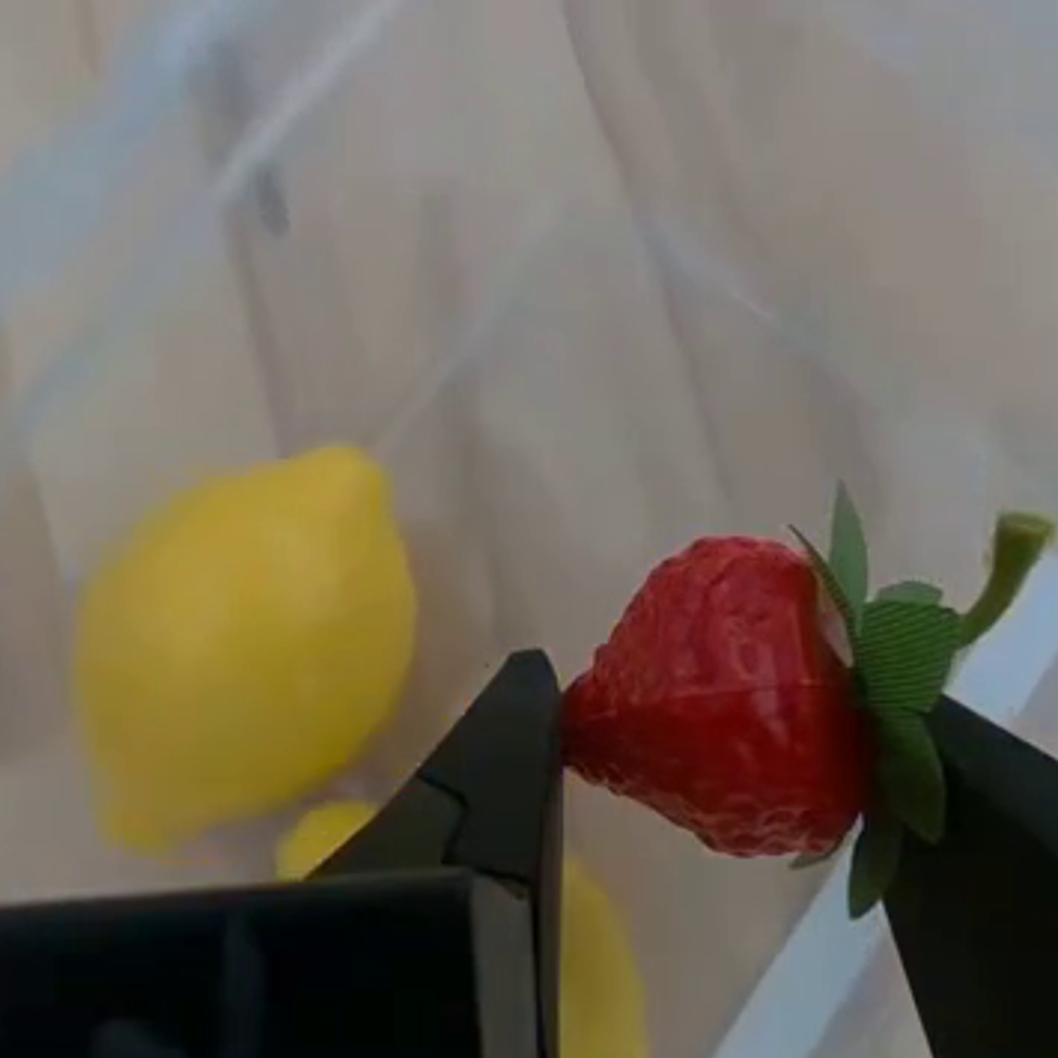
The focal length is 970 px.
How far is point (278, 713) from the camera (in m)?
0.118
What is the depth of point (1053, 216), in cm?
16.6
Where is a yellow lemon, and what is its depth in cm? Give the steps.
Location: (245, 639)
Opposite edges: (80, 692), (416, 600)
Span in the image = sqrt((416 - 80)^2 + (692 - 600)^2) = 348 px
Physical span: about 4.2 cm
Depth = focal length * physical span / span in the image = 970 * 4.2 / 348 = 11.7 cm
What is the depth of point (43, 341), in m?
0.165
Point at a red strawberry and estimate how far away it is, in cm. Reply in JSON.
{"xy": [725, 698], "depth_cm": 9.0}
